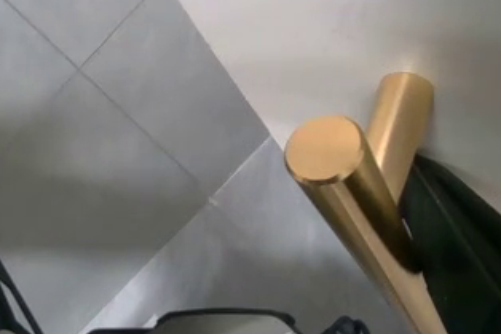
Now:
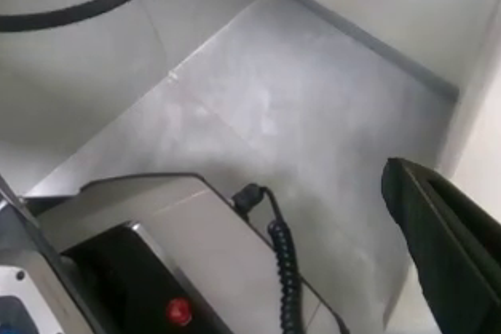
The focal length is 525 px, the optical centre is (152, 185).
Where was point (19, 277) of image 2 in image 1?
out of view
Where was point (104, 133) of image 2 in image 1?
[149, 263]
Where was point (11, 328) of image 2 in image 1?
out of view
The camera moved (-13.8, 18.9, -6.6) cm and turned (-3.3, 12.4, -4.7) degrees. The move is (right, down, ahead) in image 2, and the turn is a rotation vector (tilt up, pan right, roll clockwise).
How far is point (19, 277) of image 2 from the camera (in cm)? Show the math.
Same point in image 1: out of view, so can't triangulate
Depth ~ 38.4 cm
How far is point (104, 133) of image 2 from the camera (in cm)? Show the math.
Same point in image 1: (149, 263)
Lens distortion: small
With the camera's turn undone = (149, 263) rotated by (3.3, -12.4, 4.7) degrees = (29, 229)
Shift in y = 229 - 133 = 96 px
Pixels from centre = 229 - 185 = 44 px
Depth = (focal length * move down - pixels from centre * move ahead) / shift = (525 * 18.9 - 44 * (-6.6)) / 96 = (9922.5 - (-290.4)) / 96 = 10212.9 / 96 = 106.4 cm
